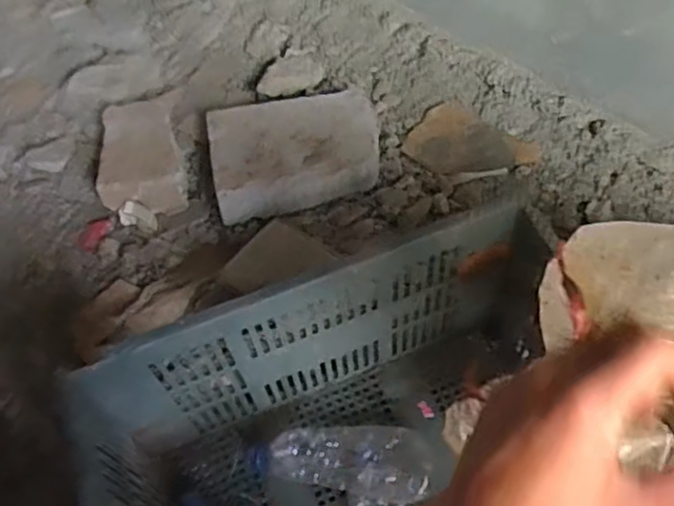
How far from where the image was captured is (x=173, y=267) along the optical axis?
3.230ft

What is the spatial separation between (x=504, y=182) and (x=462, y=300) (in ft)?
1.107

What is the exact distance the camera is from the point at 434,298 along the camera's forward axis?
77.6 cm

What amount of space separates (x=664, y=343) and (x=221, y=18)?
1.159 metres

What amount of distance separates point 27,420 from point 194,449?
0.203 metres

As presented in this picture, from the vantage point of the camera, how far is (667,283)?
1.250 feet

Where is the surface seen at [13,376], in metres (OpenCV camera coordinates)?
(-0.428, 0.163, 0.893)

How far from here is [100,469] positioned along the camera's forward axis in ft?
1.926

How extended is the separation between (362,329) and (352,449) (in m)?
0.137

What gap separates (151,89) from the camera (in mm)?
1186

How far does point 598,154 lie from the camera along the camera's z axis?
3.444 ft

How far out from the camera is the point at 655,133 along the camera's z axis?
3.317ft

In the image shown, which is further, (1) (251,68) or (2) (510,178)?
(1) (251,68)

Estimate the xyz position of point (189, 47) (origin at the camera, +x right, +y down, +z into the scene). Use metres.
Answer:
(-0.272, -0.381, 1.247)

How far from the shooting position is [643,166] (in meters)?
1.027

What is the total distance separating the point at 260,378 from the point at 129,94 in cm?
64.2

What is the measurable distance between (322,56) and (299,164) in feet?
1.043

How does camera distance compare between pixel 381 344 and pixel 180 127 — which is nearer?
pixel 381 344

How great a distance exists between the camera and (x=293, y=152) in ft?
3.316

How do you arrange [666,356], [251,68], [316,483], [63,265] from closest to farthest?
[666,356], [316,483], [63,265], [251,68]

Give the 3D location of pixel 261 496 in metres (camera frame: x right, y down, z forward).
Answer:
(-0.089, 0.288, 0.797)

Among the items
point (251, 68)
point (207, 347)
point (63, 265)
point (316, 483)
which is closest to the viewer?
point (207, 347)

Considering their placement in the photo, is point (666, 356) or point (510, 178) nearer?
point (666, 356)
